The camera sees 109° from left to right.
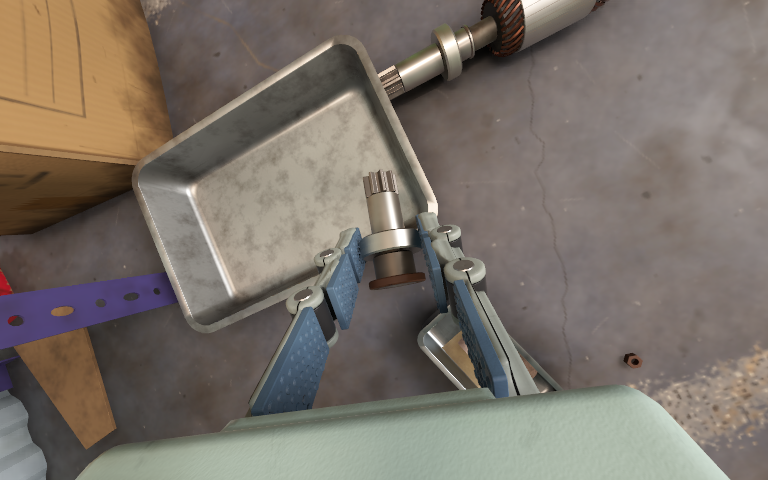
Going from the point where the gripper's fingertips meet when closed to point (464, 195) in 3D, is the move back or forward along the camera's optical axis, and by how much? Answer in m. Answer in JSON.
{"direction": "forward", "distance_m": 0.105}

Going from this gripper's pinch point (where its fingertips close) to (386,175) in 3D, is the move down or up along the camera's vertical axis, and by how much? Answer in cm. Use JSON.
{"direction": "up", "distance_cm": 4.9}

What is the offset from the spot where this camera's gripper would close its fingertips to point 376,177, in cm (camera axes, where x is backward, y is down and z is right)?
(-1.2, -4.8, -0.9)

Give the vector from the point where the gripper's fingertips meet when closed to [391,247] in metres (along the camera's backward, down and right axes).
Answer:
(0.011, -0.002, 0.001)

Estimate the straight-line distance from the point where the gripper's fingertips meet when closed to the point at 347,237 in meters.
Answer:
0.03

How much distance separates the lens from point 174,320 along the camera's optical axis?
0.34 metres

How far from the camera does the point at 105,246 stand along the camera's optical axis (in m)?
0.36

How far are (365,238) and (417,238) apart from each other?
0.03 meters

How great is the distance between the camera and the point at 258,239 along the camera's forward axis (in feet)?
1.04

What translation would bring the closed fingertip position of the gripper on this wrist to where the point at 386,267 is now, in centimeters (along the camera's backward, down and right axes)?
(0.5, 1.0, -0.2)

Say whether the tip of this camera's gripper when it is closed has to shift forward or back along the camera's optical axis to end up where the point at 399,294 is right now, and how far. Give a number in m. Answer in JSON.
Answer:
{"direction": "forward", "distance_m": 0.120}

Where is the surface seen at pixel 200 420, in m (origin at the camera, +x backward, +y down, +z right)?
(-0.340, 0.222, -0.226)

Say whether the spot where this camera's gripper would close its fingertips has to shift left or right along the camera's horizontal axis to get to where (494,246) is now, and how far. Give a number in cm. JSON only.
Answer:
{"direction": "right", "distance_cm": 10.5}

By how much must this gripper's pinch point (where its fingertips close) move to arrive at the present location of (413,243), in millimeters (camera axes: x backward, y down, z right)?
(6, -4, 14)

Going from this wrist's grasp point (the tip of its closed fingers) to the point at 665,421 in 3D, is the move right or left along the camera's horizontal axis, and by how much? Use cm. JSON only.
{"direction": "right", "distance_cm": 3.1}

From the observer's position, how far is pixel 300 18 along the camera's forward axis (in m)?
0.30

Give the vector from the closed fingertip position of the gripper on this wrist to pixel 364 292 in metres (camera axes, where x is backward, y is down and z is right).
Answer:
(-0.127, 0.050, -0.025)

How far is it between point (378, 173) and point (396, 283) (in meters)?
0.07

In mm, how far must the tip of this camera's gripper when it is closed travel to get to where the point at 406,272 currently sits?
17

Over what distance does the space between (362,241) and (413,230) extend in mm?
32
